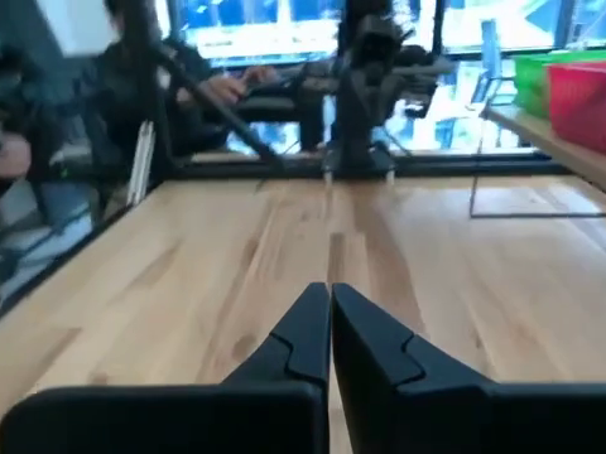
Please report the distance between the lens and point 514,96. Answer in cm. Number only.

47.3

How far from the camera would you say point 227,111 is in cm? Number only.

71.2

Guess how far point 493,267 is from the lens. Answer in cm. Number only.

43.3

Depth ordering question: point 489,183 in front of point 522,362 relative to the camera?

no

Compared with point 260,172, is point 594,98 farther from the camera?

no

